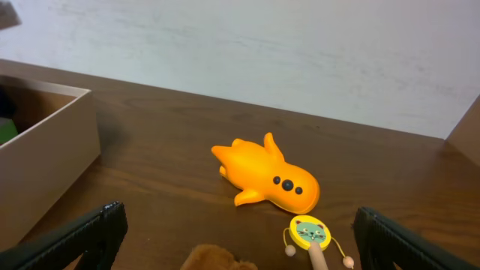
Q: If the gripper were to line up with the orange toy at pixel (271,179), would it shift left or right?
A: Right, I think.
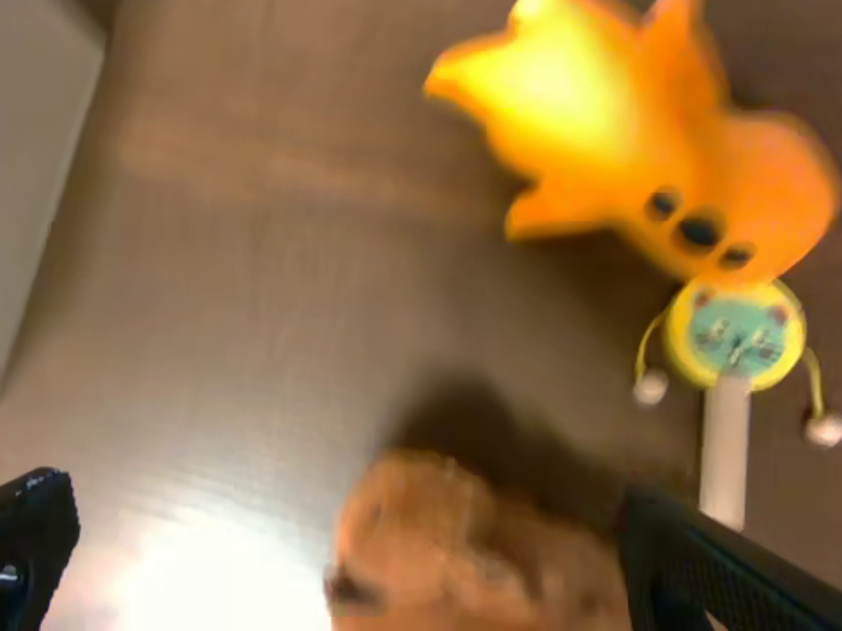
Q: If the gripper were to line up with the brown plush toy at pixel (457,559), would it shift left or right?
A: Right, I think.
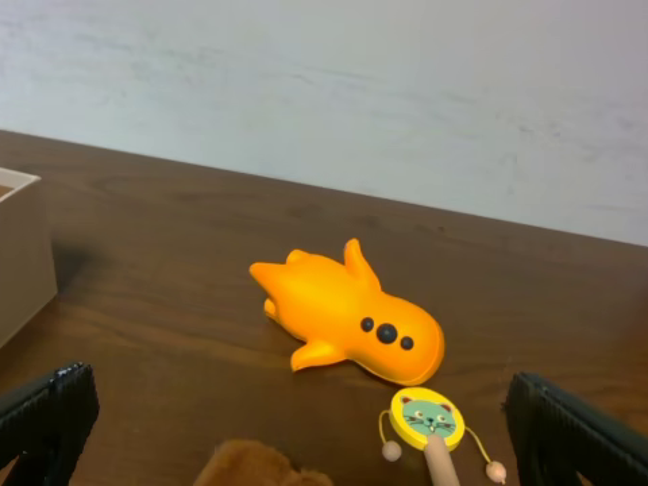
Q: If the gripper were to line up with the orange toy at pixel (359,324), would it shift left or right?
A: Right, I think.
